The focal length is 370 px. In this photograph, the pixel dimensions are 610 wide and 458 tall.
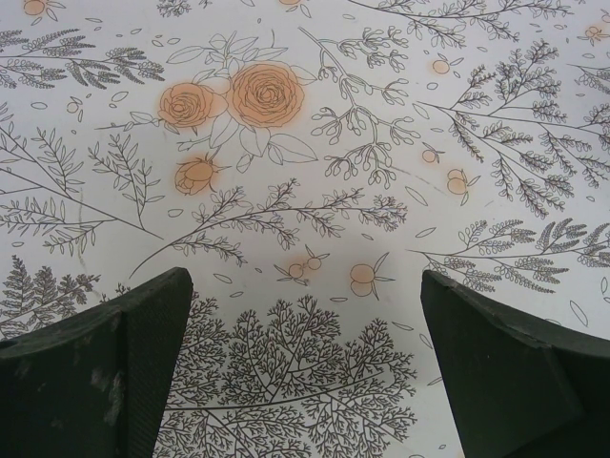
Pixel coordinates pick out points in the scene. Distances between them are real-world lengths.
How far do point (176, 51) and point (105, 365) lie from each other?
0.171 metres

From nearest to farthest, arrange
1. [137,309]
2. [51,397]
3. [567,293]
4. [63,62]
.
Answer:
[51,397], [137,309], [567,293], [63,62]

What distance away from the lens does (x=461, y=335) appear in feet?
0.350

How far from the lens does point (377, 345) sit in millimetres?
165

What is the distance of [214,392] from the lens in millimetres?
157

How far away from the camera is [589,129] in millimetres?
198

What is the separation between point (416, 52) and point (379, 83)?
0.097 feet

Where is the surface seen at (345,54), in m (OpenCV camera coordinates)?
(0.024, -0.096, 0.203)

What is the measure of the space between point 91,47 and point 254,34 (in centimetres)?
8.8

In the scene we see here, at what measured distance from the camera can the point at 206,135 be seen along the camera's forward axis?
0.616 feet

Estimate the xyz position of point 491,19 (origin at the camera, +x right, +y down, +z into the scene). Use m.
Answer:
(0.110, -0.121, 0.214)

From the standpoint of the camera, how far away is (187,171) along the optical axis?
18.2 cm

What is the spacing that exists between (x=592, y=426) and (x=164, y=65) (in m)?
0.218

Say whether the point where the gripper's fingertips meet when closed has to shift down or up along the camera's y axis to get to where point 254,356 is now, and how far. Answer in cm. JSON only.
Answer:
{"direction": "down", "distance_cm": 3.6}

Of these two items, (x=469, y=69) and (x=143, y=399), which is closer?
(x=143, y=399)

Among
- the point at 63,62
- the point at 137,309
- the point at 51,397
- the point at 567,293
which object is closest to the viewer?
the point at 51,397

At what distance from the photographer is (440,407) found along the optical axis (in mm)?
159

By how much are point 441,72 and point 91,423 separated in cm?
21.6

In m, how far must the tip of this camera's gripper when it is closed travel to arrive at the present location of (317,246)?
0.029

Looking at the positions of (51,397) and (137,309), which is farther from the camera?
(137,309)

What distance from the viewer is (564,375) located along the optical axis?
0.064 meters

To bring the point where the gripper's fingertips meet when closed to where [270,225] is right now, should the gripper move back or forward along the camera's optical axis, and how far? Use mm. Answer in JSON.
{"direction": "forward", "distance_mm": 28}

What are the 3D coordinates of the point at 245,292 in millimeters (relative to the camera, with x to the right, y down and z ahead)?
(-25, 28, 168)

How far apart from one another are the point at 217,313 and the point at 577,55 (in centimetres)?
24.0

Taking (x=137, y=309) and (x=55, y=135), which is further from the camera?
(x=55, y=135)

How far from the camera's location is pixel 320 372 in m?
0.161

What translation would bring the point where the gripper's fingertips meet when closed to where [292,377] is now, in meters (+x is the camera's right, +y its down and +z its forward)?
(-0.005, 0.045, 0.011)
